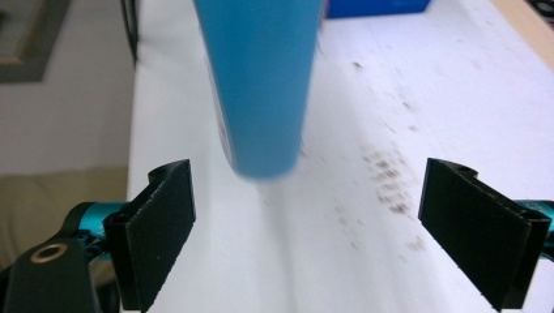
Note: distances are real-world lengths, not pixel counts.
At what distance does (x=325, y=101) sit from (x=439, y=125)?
125 mm

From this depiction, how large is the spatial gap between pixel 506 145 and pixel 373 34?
20.3 centimetres

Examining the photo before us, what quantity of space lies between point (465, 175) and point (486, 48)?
0.391 meters

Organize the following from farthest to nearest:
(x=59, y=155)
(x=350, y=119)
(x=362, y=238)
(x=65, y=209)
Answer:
1. (x=59, y=155)
2. (x=65, y=209)
3. (x=350, y=119)
4. (x=362, y=238)

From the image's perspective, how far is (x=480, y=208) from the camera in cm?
7.3

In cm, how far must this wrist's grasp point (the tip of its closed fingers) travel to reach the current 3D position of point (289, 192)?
15.0

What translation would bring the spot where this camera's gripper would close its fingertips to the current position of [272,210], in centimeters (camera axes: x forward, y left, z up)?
(13.9, 1.2, -4.2)

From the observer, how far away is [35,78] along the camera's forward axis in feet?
4.160

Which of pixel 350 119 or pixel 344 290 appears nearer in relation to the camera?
pixel 344 290

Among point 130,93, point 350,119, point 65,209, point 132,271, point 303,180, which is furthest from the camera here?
point 130,93

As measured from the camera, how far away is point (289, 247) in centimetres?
23.7

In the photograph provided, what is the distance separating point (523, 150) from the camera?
293 millimetres

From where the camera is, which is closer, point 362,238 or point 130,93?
point 362,238

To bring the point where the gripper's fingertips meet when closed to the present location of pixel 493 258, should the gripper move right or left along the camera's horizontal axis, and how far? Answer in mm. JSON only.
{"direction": "right", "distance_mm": 44}

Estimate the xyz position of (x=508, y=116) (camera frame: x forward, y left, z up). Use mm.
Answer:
(315, -260, 44)

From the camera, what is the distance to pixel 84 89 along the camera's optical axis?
48.99 inches

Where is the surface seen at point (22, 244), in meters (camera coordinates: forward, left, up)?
(0.341, 0.306, -0.107)

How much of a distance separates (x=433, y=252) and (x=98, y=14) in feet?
6.051

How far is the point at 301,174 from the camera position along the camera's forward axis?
0.269 meters

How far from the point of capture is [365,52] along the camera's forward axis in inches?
13.96

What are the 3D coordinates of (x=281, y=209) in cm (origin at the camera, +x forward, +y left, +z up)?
(25.2, -0.4, -4.7)

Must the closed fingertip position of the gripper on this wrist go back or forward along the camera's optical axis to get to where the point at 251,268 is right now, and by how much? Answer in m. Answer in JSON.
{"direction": "forward", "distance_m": 0.115}

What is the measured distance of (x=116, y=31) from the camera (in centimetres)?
142.9

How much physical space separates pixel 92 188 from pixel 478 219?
1.430 feet

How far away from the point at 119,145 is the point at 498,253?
1.238m

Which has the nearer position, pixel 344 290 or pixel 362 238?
pixel 344 290

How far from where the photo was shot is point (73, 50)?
4.461 feet
